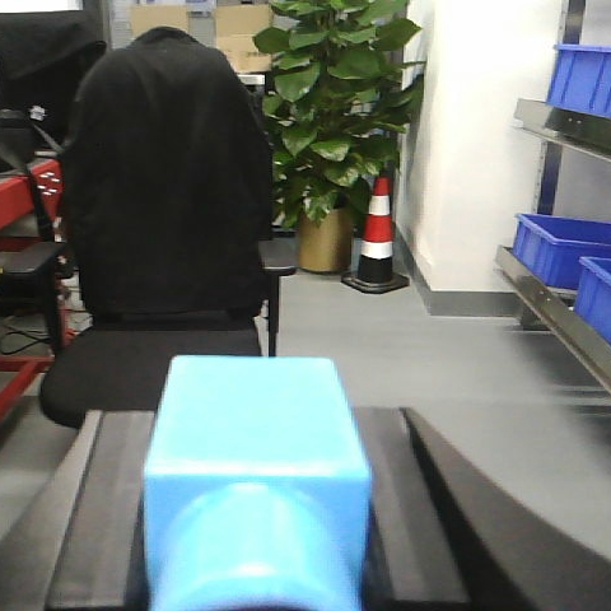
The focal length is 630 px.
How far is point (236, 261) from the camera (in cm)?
165.5
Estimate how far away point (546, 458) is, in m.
1.76
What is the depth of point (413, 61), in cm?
270.3
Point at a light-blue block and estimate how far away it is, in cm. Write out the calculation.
Position in the image: (257, 470)
Endpoints: (144, 483), (369, 483)
Size in the image = 369 - 144 = 225 px
Actual size ~ 2.9 cm
Depth = focal length * actual size / size in the image = 630 * 2.9 / 225 = 8.1 cm
